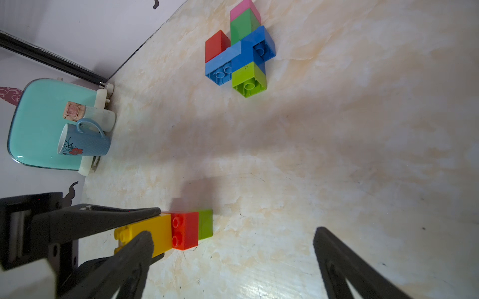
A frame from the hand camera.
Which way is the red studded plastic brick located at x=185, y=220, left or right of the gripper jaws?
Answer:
Left.
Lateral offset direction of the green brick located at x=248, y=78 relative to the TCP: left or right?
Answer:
Right.
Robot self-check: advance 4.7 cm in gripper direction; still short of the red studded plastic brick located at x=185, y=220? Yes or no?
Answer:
Yes.
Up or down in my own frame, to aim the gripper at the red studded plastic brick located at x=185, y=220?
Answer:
Down.
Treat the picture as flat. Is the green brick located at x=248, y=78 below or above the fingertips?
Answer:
Above.
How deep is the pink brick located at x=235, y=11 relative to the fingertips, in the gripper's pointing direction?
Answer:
217 mm.
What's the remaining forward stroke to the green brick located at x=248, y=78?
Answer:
140 mm.
